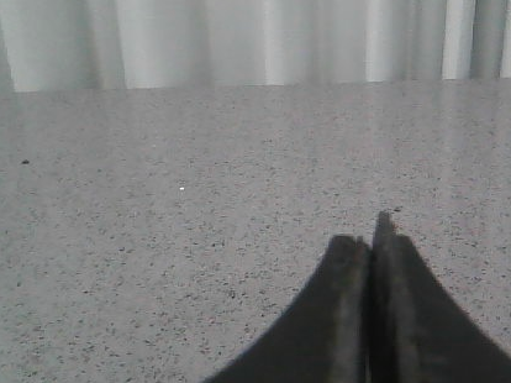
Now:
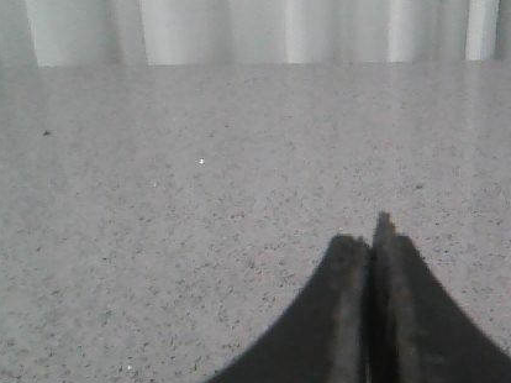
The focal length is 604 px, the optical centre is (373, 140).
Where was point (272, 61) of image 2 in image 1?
[251, 82]
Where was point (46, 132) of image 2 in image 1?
[24, 161]
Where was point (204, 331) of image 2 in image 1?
[186, 364]
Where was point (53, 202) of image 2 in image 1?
[33, 234]
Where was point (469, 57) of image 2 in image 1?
[445, 76]
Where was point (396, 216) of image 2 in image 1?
hidden
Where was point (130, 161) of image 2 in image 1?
[110, 189]
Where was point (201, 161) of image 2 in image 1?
[182, 188]
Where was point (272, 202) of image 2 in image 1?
[252, 229]
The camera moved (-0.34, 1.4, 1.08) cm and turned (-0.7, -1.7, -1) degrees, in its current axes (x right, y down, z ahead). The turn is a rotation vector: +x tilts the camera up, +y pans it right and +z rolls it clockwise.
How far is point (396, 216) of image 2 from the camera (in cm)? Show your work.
In image 1: hidden, so can't triangulate
Depth ≈ 44.8 cm
